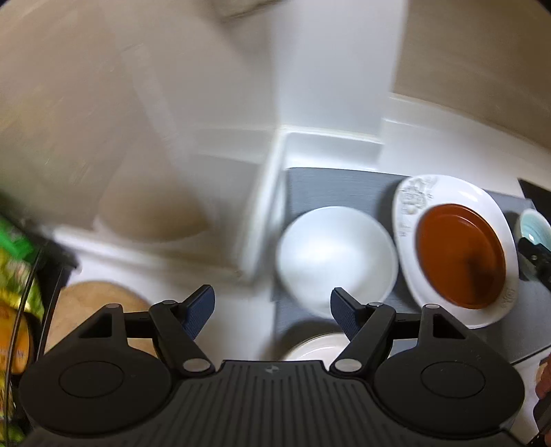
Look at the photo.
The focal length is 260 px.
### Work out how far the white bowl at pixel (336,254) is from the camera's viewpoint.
0.255 metres

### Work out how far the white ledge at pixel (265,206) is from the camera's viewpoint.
0.285 metres

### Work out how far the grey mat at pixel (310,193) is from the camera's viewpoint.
0.340 metres

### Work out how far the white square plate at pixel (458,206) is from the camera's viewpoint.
0.298 metres

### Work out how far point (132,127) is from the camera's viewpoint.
0.093 metres

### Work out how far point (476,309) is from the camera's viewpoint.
0.233 metres

